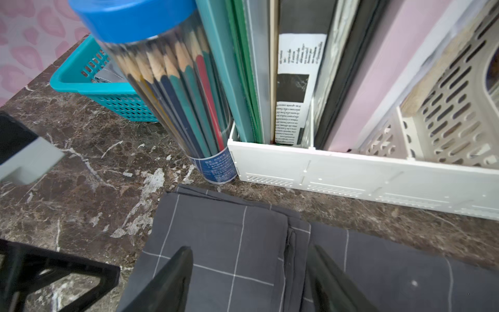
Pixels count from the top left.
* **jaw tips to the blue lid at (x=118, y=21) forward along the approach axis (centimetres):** 4
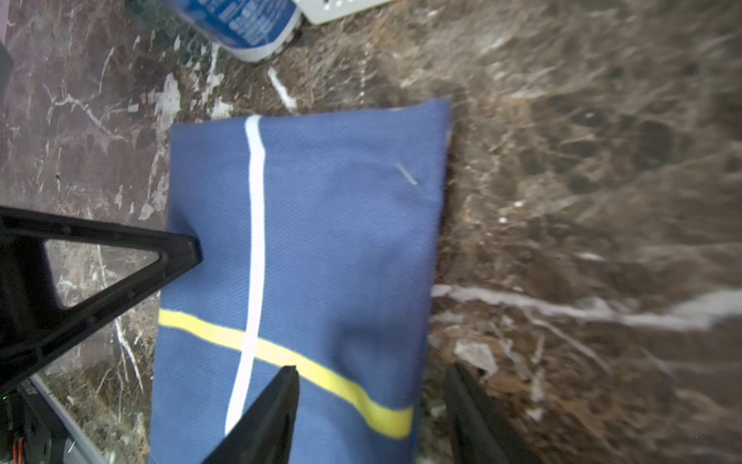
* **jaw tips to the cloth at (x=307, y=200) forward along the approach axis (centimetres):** 5
